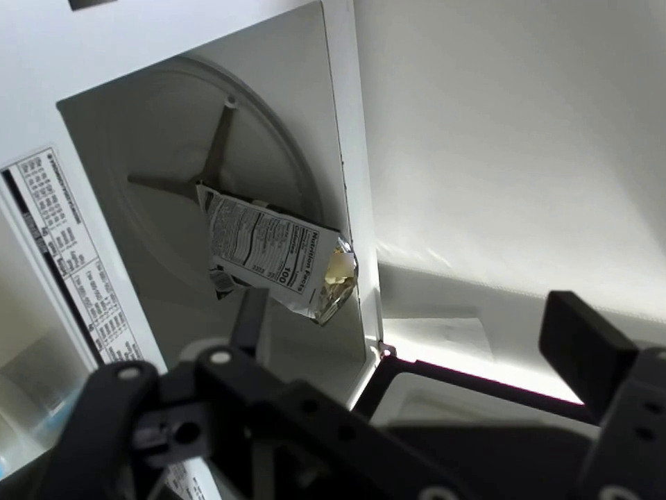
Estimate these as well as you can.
1. Which is at less depth: the spot at (0, 74) or the spot at (526, 187)? Answer in a sentence.
In the comparison between the spot at (0, 74) and the spot at (526, 187), the closer to the camera is the spot at (0, 74).
2. How far back from the lens is the spot at (647, 413), in millimetres? Answer in a sentence.
The distance between the camera and the spot at (647, 413) comes out to 92 mm.
3. Give me the range from the camera to the spot at (25, 244). (in millimetres) Answer in a sentence.
The picture puts the spot at (25, 244) at a depth of 191 mm.
4. Give me the direct distance from the spot at (526, 187) to the spot at (109, 276). (in millimetres) Answer in a sentence.
distance from the spot at (526, 187) to the spot at (109, 276) is roughly 312 mm
5. how much deeper in the frame is the spot at (401, 294) than the spot at (109, 276)
(in millimetres) Answer in a sentence.
The camera's distance to the spot at (401, 294) is greater than its distance to the spot at (109, 276) by 289 mm.
6. Is the spot at (172, 226) more distant from the camera than 850 mm?
No.
